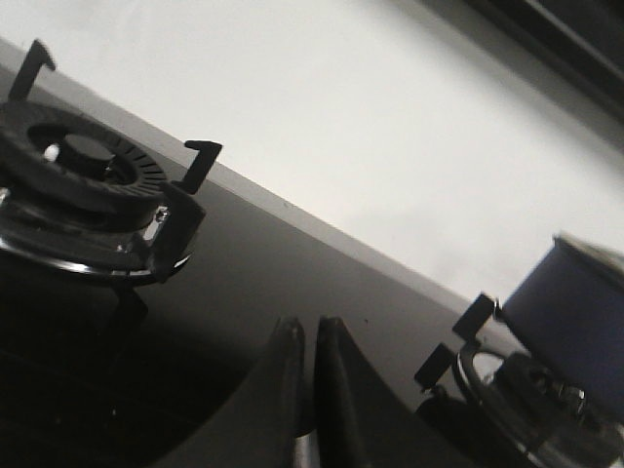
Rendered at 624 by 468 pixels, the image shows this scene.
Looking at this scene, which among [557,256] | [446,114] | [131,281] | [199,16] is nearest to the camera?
[131,281]

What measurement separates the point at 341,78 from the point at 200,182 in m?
0.235

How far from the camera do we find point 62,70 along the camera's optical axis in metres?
0.517

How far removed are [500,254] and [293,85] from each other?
362 millimetres

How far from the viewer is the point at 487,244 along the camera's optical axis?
0.652 meters

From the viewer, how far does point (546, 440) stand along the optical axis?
0.367 meters

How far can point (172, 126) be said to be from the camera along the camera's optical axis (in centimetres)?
55.1

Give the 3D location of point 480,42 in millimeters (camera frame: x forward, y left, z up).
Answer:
(554, -192, 197)

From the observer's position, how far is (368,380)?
7.8 centimetres

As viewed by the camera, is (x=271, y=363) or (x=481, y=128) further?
(x=481, y=128)

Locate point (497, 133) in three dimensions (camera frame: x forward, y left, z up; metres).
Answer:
(0.596, -0.228, 0.100)

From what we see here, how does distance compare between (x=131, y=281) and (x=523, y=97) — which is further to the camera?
(x=523, y=97)

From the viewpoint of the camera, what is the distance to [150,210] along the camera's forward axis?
1.016ft

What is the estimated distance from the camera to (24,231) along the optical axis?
0.800 ft

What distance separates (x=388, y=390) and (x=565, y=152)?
63.0cm

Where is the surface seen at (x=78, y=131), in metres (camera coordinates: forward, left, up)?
(0.338, 0.163, 0.058)

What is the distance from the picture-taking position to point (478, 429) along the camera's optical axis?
35.0cm

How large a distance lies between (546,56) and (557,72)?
3.9cm

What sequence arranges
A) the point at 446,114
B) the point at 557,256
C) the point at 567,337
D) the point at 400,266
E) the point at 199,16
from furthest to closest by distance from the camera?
the point at 400,266, the point at 446,114, the point at 199,16, the point at 557,256, the point at 567,337

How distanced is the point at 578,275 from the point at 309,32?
358 mm

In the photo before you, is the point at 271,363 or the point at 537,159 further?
the point at 537,159

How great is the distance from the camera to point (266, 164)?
57.8 cm

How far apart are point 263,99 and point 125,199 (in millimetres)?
293
